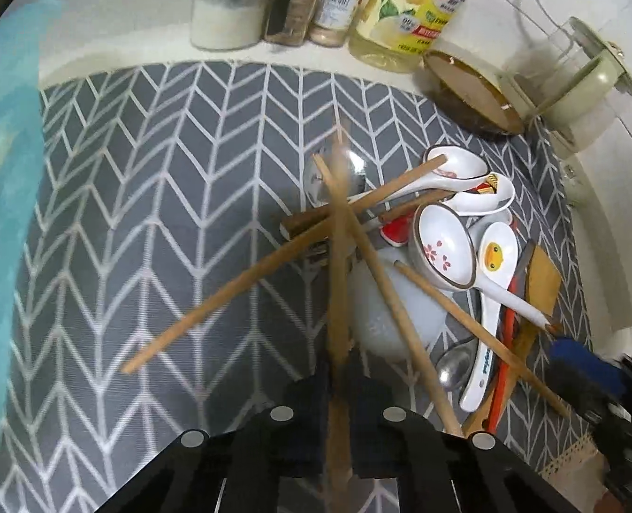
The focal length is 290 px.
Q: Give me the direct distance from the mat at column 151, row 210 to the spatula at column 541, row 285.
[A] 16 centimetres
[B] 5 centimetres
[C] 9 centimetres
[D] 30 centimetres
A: D
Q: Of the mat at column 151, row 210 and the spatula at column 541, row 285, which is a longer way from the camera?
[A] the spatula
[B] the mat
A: A
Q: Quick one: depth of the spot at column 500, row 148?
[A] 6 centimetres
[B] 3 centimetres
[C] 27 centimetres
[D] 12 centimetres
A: C
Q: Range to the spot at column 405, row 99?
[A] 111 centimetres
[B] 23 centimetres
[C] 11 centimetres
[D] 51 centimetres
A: B
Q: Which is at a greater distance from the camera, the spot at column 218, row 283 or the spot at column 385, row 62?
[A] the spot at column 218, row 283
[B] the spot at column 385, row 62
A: B
